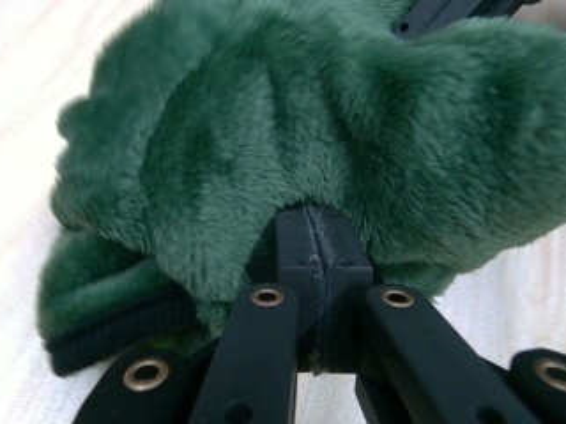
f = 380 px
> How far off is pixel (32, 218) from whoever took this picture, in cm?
Approximately 13.5 centimeters.
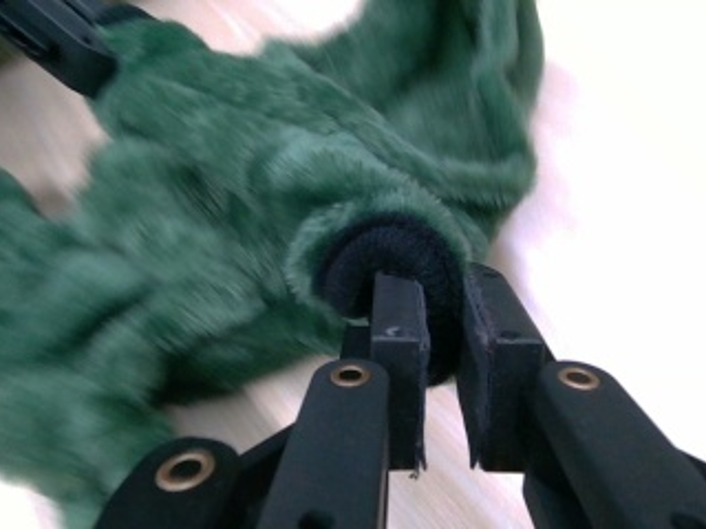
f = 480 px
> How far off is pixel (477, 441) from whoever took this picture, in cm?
Approximately 7.8 centimeters.
